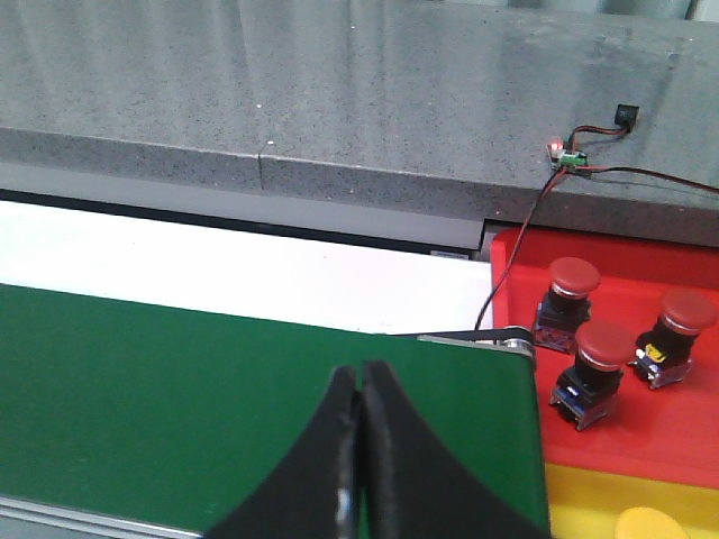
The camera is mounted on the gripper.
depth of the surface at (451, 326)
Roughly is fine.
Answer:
Around 484 millimetres.
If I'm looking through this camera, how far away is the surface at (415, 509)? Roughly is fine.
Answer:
Around 65 millimetres.
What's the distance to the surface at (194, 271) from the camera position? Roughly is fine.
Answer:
Around 533 millimetres.
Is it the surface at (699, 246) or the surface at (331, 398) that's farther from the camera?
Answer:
The surface at (699, 246).
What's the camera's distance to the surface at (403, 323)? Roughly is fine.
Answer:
Around 484 millimetres.
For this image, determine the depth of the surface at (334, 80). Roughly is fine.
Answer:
Around 666 millimetres.
